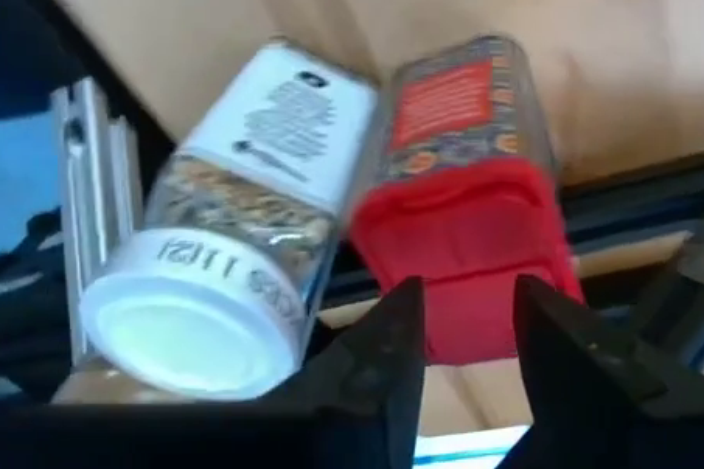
Question: Estimate the physical length of the jar seen at (193, 345) from the picture. Report lengths in centimeters. Number only.
Answer: 11.0

Question: How wide is the jar seen at (193, 345) where the fingers would close on it, in centimeters? Number only.
Answer: 5.1

Question: Tell me the distance from the viewpoint to the small red boxy pack seen at (456, 224). Report lengths in centimeters. Number only.
Answer: 11.9

Question: Can you tell how far the jar seen at (193, 345) is from the camera, in centimeters? Number only.
Answer: 12.1

